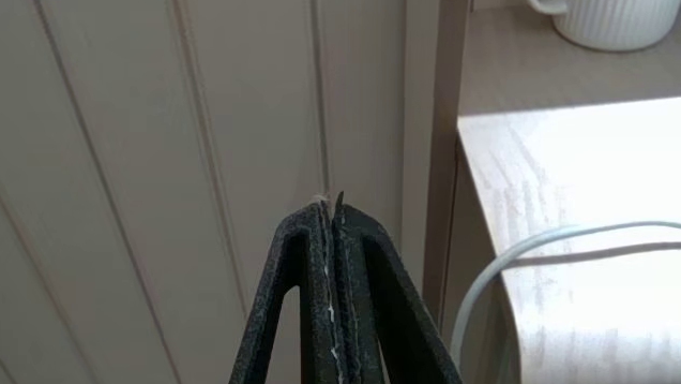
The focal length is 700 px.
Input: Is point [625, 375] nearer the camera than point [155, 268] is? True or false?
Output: True
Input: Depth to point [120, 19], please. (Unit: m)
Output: Depth: 0.621 m.
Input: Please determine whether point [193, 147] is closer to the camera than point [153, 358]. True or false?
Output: True
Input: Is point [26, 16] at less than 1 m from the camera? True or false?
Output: True
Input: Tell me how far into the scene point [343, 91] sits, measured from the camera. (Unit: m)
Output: It's roughly 0.700 m from the lens.
